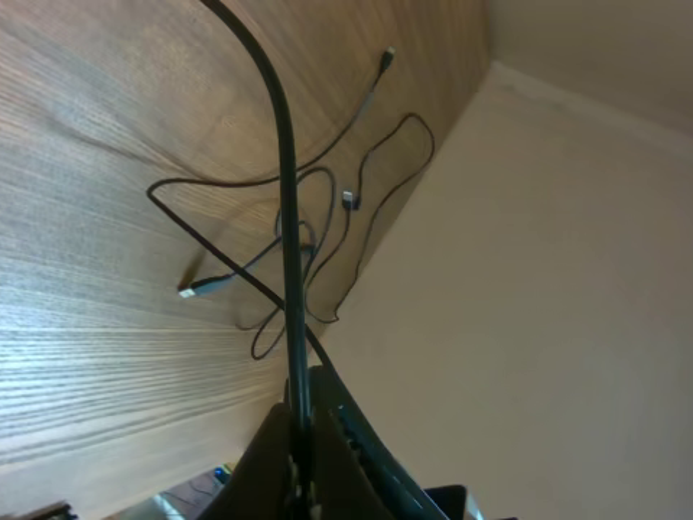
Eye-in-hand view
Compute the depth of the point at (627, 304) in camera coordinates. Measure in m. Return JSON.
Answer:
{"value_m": 0.668}
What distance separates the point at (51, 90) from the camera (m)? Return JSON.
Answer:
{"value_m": 0.238}
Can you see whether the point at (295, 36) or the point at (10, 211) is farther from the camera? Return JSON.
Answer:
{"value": "point at (295, 36)"}
